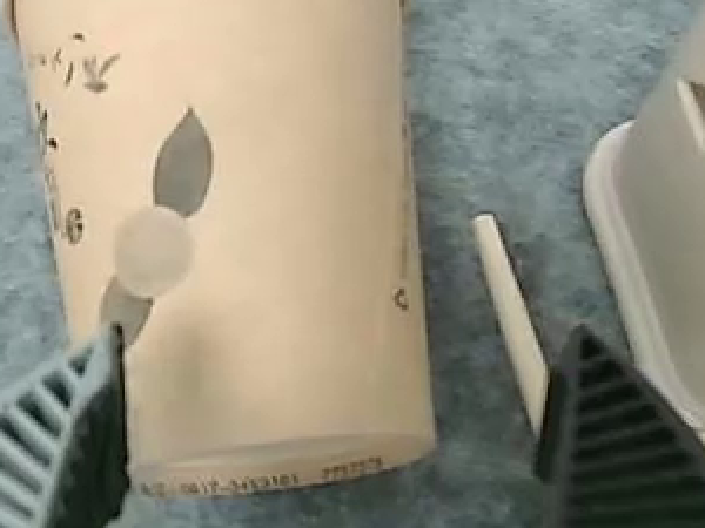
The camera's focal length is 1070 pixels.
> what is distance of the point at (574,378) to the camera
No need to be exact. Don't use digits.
one hundred nineteen millimetres
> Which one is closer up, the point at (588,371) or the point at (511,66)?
the point at (588,371)
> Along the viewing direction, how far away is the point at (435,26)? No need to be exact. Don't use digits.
two hundred thirty-six millimetres
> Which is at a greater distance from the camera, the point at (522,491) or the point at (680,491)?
the point at (522,491)
